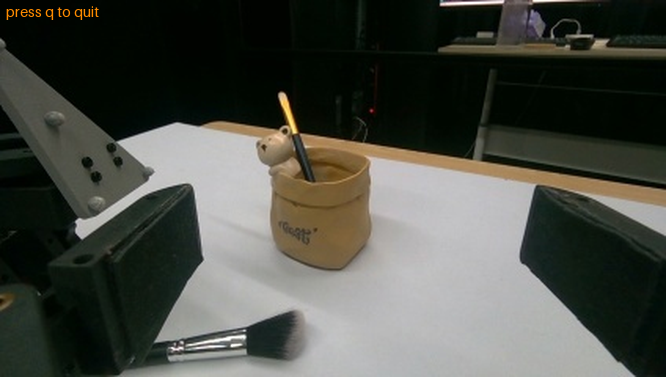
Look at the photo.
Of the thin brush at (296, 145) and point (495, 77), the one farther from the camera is point (495, 77).
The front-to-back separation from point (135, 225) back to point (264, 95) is 1.5 meters.
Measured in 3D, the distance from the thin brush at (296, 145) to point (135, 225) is 0.2 meters.
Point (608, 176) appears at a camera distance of 1.4 meters.
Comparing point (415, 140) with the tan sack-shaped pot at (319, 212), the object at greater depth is point (415, 140).
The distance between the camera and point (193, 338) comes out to 0.2 meters.
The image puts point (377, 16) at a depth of 1.9 meters.
